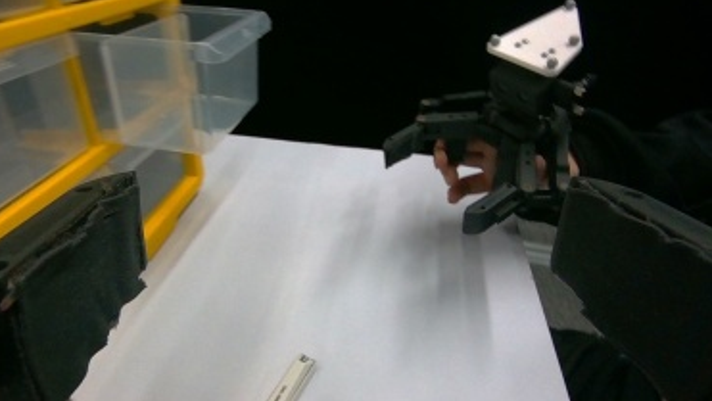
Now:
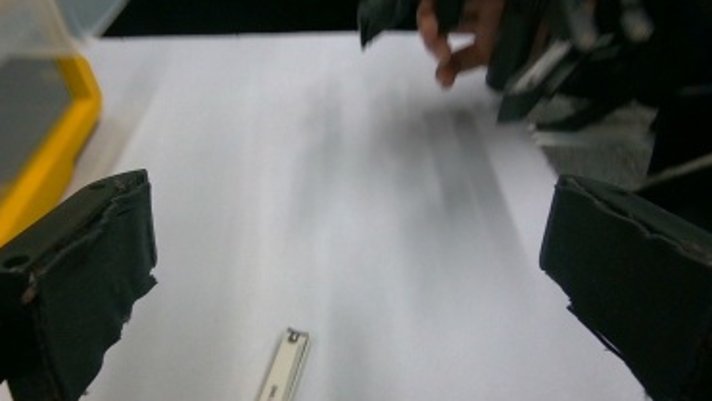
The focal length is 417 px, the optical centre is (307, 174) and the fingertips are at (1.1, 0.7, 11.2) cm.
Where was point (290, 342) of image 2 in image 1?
[301, 361]
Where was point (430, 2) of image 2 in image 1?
[442, 143]
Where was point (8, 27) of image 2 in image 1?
[162, 130]
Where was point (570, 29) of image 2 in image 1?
[517, 177]
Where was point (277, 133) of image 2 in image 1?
[323, 219]
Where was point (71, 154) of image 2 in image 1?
[177, 213]
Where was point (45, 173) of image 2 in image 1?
[159, 223]
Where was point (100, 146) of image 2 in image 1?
[195, 211]
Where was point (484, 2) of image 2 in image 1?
[485, 147]
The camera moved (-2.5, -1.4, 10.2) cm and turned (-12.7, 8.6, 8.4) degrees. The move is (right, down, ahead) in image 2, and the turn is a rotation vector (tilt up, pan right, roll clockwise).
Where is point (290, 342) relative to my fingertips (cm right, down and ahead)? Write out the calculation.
Same point in image 1: (301, 361)
Lens distortion: small
With the camera's turn undone = (301, 361) rotated by (12.7, -8.6, -8.4) degrees = (260, 263)
Disparity in y = 263 − 342 = -79 px
Pixels from centre = 263 − 174 = 89 px
Depth = (focal length × move down − pixels from centre × move ahead) / disparity = (417 × (-1.4) − 89 × 10.2) / (-79) = (-583.8 − 907.8) / (-79) = -1491.6 / (-79) = 18.9 cm
Right of the camera = (x − centre x) × depth / focal length = (290 − 307) × 18.9 / 417 = -0.8 cm
Down from the camera = (y − centre y) × depth / focal length = (342 − 174) × 18.9 / 417 = 7.6 cm
Offset = (right, down, depth) − fingertips = (-0.8, 7.6, 18.9) − (1.1, 0.7, 11.2) = (-1.9, 6.9, 7.7) cm
Between the fingers? no
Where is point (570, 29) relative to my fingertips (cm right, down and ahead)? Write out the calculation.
Same point in image 1: (517, 177)
Lens distortion: small
With the camera's turn undone = (517, 177) rotated by (12.7, -8.6, -8.4) degrees = (440, 60)
Disparity in x = 440 − 570 = -130 px
Pixels from centre = 440 − 307 = 133 px
Depth = (focal length × move right − pixels from centre × move ahead) / disparity = (417 × (-2.5) − 133 × 10.2) / (-130) = (-1042.5 − 1356.6) / (-130) = -2399.1 / (-130) = 18.5 cm
Right of the camera ≈ 11.9 cm
Down from the camera ≈ -6.5 cm
Offset = (right, down, depth) − fingertips = (11.9, -6.5, 18.5) − (1.1, 0.7, 11.2) = (10.8, -7.2, 7.3) cm
Between the fingers? no
